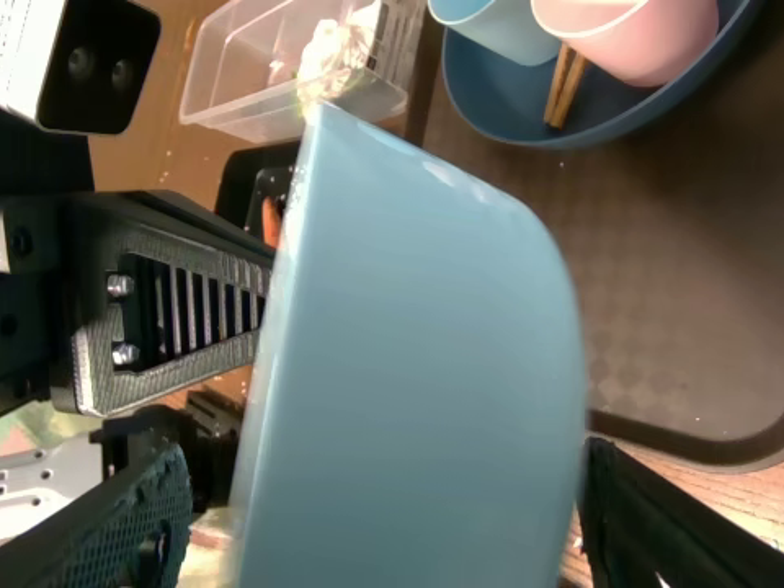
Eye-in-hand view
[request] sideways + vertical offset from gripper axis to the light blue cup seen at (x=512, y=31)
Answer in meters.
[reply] right 0.085 m / up 0.082 m
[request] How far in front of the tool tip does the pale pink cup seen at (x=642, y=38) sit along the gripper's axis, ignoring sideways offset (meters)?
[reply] 0.213 m
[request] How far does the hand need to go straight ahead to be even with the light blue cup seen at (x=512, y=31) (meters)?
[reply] 0.293 m
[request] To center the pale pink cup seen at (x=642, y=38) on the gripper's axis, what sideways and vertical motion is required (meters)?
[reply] right 0.131 m / up 0.077 m
